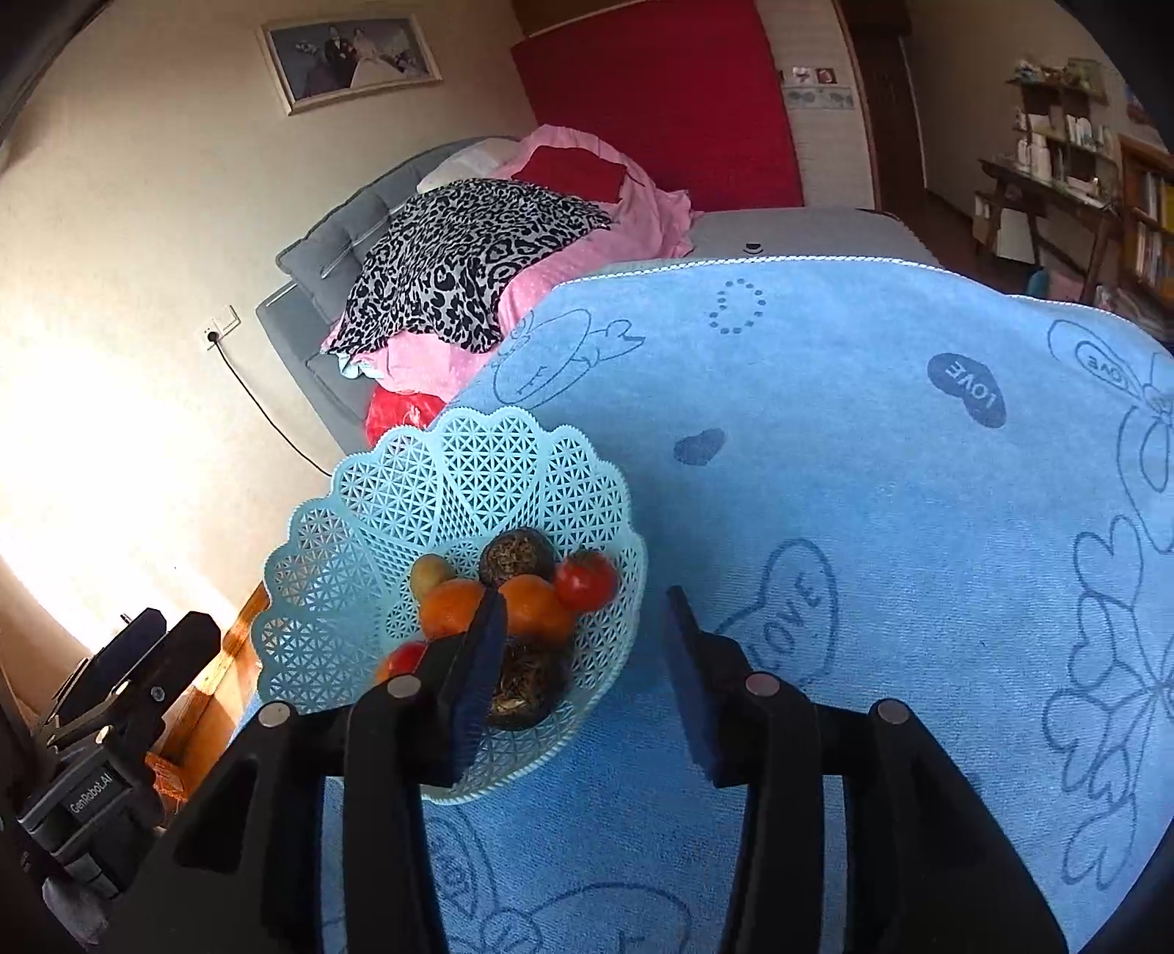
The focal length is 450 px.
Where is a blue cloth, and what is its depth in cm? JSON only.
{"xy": [907, 481], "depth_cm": 20.8}
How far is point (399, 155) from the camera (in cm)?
170.7
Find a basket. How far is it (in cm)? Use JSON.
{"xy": [446, 488], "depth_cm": 28.0}
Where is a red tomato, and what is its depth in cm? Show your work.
Pixel: (585, 577)
Endpoints: (560, 600), (610, 563)
Span in pixels = √((610 − 560)² + (600 − 563)²) = 62 px
Actual span ≈ 2.7 cm
Depth = focal length × actual span ÷ span in pixels = 450 × 2.7 ÷ 62 = 19.6 cm
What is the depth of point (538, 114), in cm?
259.7
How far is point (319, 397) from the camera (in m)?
1.495
